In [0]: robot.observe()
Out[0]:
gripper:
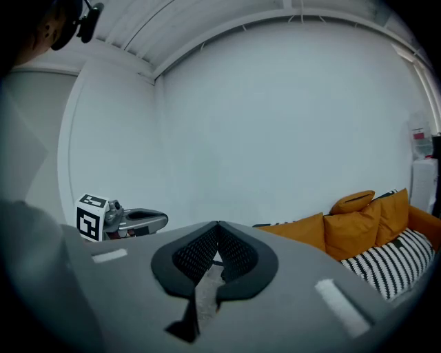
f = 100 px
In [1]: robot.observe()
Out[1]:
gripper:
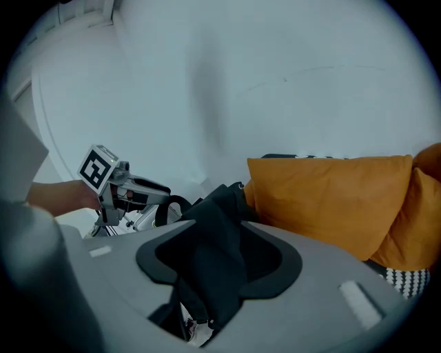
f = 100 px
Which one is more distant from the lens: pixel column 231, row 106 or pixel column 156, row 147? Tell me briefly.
Farther: pixel column 156, row 147
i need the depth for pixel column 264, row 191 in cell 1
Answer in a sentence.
The depth is 33.0 cm.
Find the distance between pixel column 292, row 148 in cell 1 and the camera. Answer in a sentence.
It's roughly 36.6 cm from the lens.
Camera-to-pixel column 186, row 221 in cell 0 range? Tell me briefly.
Approximately 117.2 cm.
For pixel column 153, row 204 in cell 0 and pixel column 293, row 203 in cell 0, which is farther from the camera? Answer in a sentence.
It would be pixel column 153, row 204 in cell 0.
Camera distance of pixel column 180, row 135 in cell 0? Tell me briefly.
107.6 cm or so.
